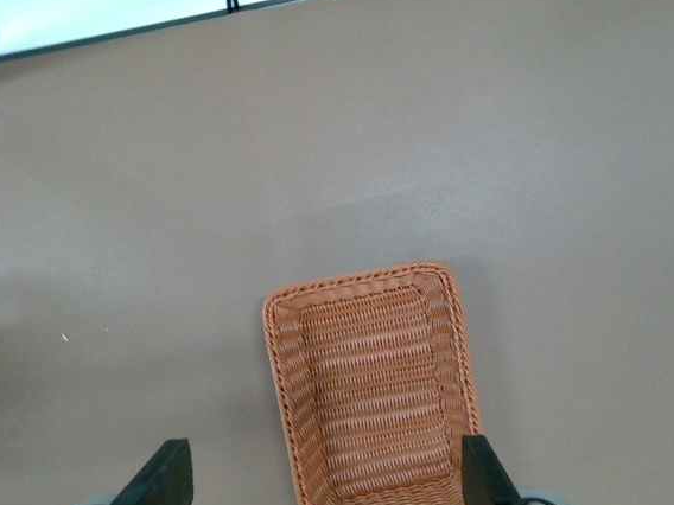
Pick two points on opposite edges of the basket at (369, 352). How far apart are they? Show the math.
Physical span ≈ 24.2 cm
Opposite edges: (283, 422), (474, 388)
Apparent span = √((474 − 283)² + (422 − 388)²) = 194 px
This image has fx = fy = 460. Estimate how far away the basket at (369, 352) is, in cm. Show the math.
Distance = focal length × physical span ÷ apparent span = 460 × 24.2 ÷ 194 = 57.4 cm
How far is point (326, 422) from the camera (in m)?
0.633
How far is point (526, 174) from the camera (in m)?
0.610
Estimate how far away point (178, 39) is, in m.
0.622
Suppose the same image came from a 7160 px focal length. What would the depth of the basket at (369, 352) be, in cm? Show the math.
Distance = focal length × physical span ÷ apparent span = 7160 × 24.2 ÷ 194 = 893.2 cm
